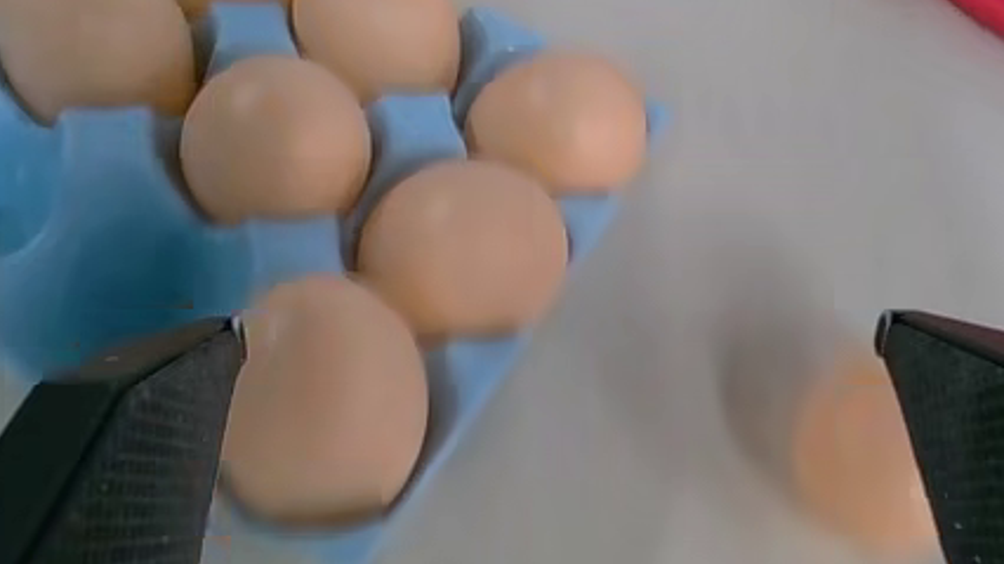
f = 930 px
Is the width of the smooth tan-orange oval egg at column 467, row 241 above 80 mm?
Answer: no
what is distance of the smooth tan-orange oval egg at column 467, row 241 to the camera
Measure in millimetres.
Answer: 170 mm
